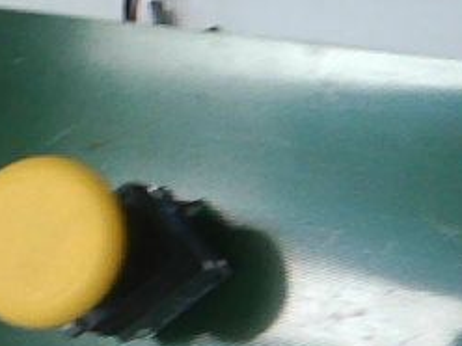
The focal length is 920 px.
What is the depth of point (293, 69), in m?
0.271
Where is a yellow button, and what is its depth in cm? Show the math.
Pixel: (41, 239)
Endpoints: (41, 157), (41, 326)
Apparent size = 326 - 157 = 169 px
True size ≈ 3.3 cm
Depth = focal length · true size / apparent size = 920 · 3.3 / 169 = 18.0 cm
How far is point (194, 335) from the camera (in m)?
0.263
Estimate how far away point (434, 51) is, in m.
0.334
